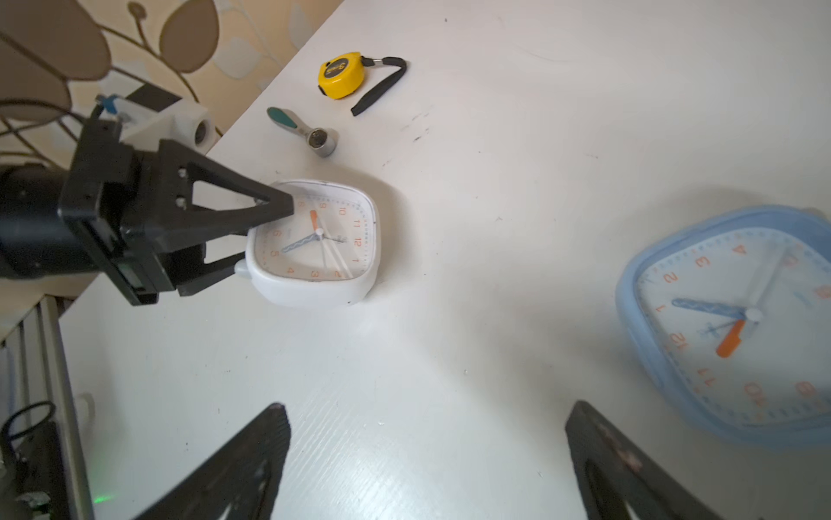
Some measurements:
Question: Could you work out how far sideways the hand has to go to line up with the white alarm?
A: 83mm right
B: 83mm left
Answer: B

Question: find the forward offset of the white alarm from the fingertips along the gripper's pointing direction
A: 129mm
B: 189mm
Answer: A

